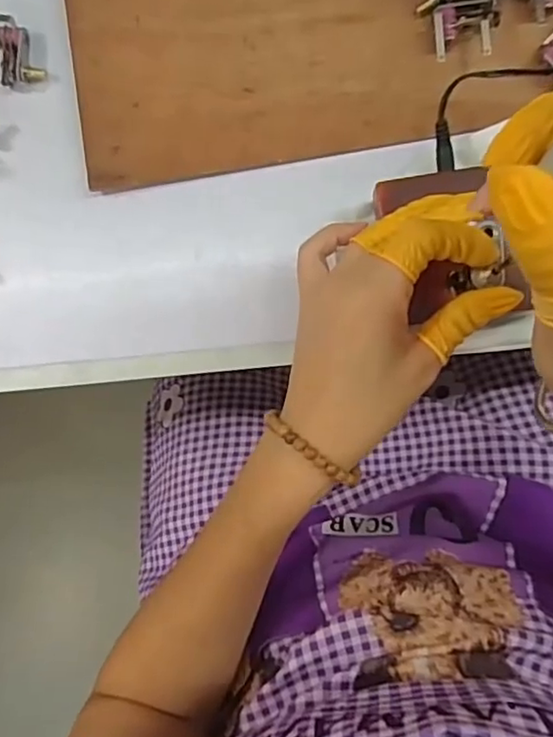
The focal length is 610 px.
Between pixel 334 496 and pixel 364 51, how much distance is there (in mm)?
298

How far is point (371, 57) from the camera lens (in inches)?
13.56

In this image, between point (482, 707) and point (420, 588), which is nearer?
point (482, 707)

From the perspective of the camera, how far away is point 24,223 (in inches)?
14.34

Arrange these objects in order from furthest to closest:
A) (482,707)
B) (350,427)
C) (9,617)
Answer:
(9,617) > (350,427) > (482,707)

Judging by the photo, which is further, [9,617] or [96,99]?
[9,617]

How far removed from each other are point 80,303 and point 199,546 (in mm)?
161

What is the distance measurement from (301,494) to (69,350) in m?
0.172

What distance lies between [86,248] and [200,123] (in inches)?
3.99

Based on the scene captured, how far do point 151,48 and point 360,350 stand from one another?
228 mm

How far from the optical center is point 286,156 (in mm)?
352

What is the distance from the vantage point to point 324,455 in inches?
11.23

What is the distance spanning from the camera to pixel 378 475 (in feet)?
1.509

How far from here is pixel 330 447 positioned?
28.5cm

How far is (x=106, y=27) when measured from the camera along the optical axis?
1.150 feet

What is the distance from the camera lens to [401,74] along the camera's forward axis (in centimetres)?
34.3

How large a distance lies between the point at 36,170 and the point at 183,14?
12.8 cm

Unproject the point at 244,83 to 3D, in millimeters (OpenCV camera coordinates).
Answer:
(-19, -166, 350)

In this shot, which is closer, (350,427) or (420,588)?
(350,427)

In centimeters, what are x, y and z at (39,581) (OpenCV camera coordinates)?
(-58.5, 52.4, 147.7)

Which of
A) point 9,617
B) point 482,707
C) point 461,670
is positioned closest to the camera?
point 482,707

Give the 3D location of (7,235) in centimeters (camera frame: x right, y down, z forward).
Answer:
(-16.7, -8.2, 36.6)

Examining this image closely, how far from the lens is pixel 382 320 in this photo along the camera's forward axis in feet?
0.864
